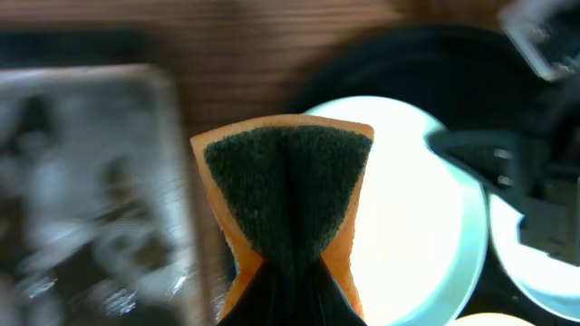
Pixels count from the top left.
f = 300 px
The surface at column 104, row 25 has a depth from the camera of 19.3 cm.
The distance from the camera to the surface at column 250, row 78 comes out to 21.3 cm.
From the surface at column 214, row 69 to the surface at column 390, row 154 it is 14.4 cm.
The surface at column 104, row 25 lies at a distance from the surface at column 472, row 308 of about 34.7 cm.
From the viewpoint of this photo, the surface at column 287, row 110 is 21.8 cm away.
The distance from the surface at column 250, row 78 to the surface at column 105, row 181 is 11.8 cm.
